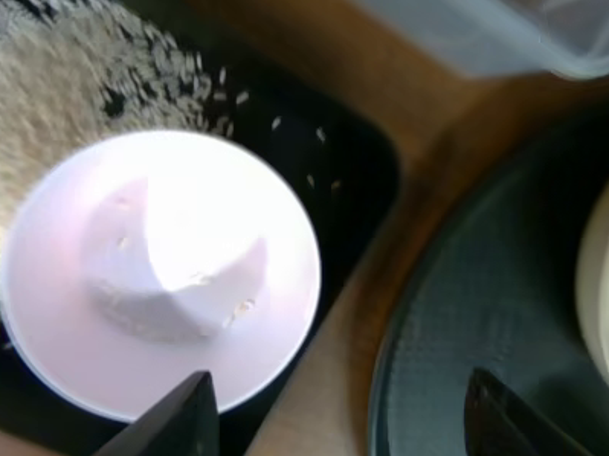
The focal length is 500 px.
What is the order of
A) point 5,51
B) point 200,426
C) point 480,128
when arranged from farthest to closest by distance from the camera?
point 480,128 → point 5,51 → point 200,426

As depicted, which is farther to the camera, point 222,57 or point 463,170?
point 463,170

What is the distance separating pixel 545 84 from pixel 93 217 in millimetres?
243

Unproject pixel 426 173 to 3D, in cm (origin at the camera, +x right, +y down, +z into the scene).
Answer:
(6.6, -2.9, 26.1)

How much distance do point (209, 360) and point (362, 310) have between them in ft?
0.27

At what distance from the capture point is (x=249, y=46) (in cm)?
23.9

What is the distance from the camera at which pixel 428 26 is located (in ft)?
0.81

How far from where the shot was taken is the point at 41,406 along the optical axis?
0.25m

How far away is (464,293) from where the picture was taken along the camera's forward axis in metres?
0.27

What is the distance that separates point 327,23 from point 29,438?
25.2 cm

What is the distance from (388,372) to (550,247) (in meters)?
0.12

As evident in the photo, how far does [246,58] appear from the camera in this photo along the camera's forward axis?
0.786 ft

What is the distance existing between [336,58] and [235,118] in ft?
0.19

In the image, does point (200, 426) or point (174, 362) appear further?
point (174, 362)

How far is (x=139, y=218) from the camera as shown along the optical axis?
24.3 cm

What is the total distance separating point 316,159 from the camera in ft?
0.82

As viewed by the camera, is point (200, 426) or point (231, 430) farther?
point (231, 430)

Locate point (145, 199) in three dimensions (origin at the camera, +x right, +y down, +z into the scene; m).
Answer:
(-0.075, -0.014, 0.241)

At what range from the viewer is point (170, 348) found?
24.3 centimetres

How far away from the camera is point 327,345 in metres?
0.27

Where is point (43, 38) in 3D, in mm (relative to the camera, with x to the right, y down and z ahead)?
(-116, -85, 229)

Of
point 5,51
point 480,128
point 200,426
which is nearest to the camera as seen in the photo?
point 200,426

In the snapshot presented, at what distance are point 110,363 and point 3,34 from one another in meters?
0.15
